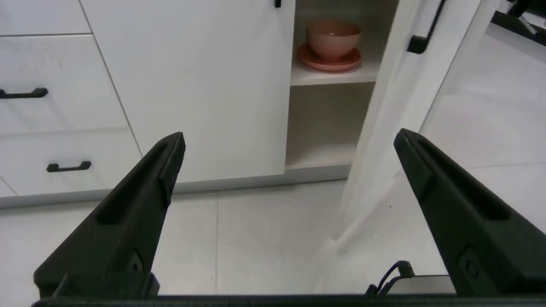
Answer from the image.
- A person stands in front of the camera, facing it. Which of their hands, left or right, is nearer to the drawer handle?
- right
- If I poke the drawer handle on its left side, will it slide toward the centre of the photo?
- yes
